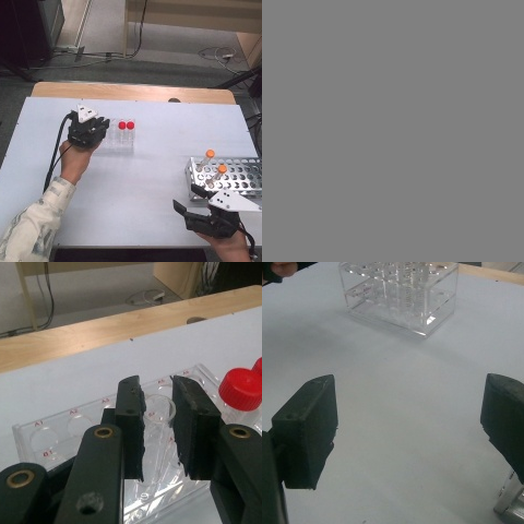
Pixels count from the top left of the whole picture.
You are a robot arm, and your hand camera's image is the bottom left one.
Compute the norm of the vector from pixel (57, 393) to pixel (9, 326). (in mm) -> Around 1518 millimetres.
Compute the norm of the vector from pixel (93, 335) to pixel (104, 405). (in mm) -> Around 235 millimetres.
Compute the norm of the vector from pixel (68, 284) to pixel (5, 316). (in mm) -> Around 633 millimetres.
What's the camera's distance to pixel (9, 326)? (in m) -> The depth is 1.541 metres.
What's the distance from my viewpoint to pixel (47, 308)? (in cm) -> Maybe 166.1 centimetres.
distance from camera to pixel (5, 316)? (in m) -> About 1.624 metres from the camera.
